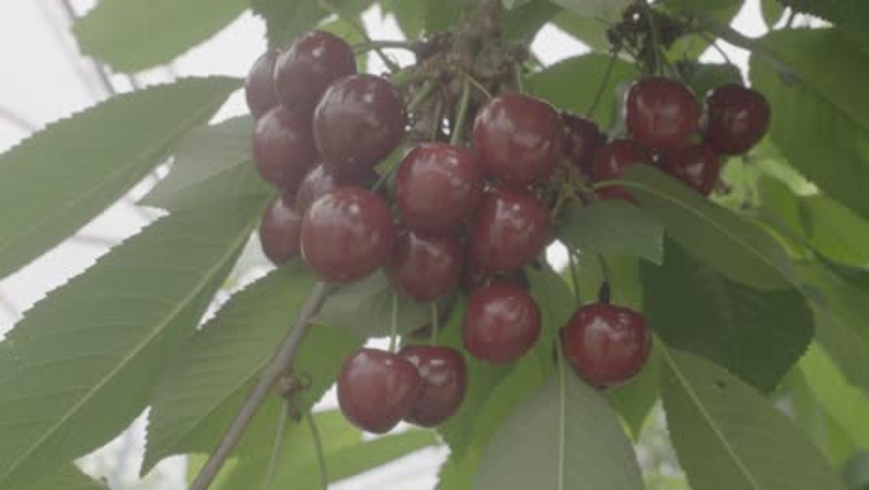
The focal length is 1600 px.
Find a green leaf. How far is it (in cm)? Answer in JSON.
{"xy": [238, 364], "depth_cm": 43.6}
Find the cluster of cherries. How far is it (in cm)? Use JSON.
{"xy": [453, 214], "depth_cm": 39.1}
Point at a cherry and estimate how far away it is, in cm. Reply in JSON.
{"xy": [359, 123], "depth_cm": 39.2}
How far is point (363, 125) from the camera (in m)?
0.394
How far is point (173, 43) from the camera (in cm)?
55.6
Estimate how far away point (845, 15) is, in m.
0.416
